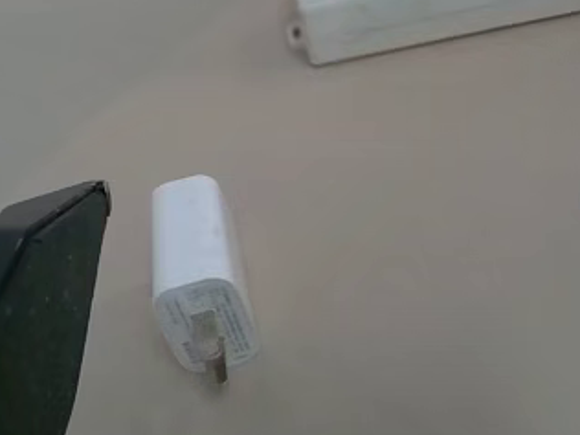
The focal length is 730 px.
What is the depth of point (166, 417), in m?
0.213
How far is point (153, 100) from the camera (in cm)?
34.8
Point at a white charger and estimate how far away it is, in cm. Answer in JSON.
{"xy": [200, 296], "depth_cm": 20.8}
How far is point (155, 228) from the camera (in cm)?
22.9
